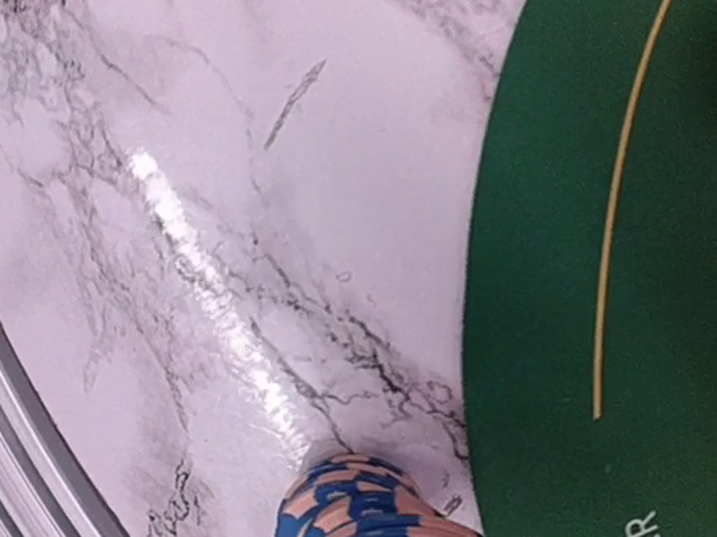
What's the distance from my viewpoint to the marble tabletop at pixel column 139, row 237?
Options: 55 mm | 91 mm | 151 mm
151 mm
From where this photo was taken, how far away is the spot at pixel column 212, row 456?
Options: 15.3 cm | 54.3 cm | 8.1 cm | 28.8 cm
15.3 cm
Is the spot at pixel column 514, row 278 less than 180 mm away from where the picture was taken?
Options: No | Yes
Yes
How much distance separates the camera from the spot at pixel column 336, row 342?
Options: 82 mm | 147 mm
147 mm
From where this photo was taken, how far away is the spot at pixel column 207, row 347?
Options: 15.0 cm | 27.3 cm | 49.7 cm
15.0 cm
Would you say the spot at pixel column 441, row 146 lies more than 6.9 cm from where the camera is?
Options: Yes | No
Yes
